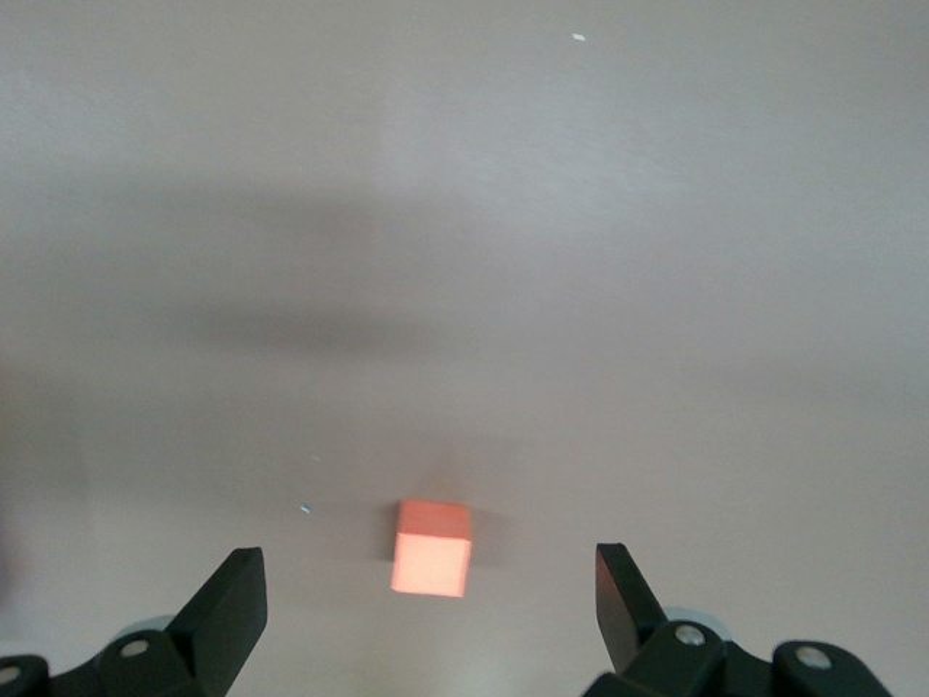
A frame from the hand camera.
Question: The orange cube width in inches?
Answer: 2.5

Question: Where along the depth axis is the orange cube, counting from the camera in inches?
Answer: 19.6

